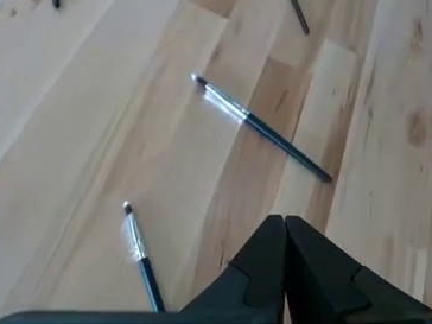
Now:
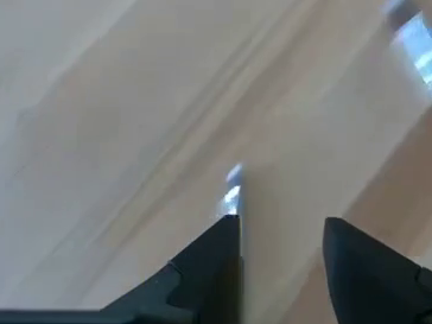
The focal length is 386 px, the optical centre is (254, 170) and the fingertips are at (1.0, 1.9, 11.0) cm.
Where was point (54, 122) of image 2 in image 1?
out of view
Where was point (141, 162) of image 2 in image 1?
[59, 217]
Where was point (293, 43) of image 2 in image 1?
[140, 116]
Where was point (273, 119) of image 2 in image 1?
[142, 164]
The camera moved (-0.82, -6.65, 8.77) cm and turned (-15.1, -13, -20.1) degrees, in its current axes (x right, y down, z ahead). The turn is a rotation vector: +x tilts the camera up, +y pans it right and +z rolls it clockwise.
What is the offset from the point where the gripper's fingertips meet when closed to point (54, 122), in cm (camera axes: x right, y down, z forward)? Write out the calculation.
In image 1: out of view, so can't triangulate
Estimated depth ≈ 16.3 cm
Right of the camera ≈ -8.6 cm
Down from the camera ≈ -2.0 cm
From the fingertips = (right, down, depth) - fingertips = (-8.6, -2.0, 16.3) - (1.0, 1.9, 11.0) = (-9.6, -3.9, 5.3) cm
Between the fingers? no
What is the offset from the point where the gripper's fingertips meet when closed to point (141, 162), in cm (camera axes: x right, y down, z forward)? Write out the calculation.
In image 1: (59, 217)
Lens distortion: small
With the camera's turn undone = (59, 217) rotated by (15.1, 13, 20.1) degrees = (168, 65)
Parallax in y = 65 - 162 = -97 px
Pixels from centre = 65 - 170 = -105 px
Depth = (focal length * move down - pixels from centre * move ahead) / parallax = (386 * (-6.65) - (-105) * 8.77) / (-97) = (-2566.9 - (-920.85)) / (-97) = -1646.05 / (-97) = 17.0 cm
Right of the camera = (x - centre x) * depth / focal length = (141 - 254) * 17.0 / 386 = -5.0 cm
Down from the camera = (y - centre y) * depth / focal length = (162 - 170) * 17.0 / 386 = -0.4 cm
From the fingertips = (right, down, depth) - fingertips = (-5.0, -0.4, 17.0) - (1.0, 1.9, 11.0) = (-6.0, -2.3, 6.0) cm
Between the fingers? no
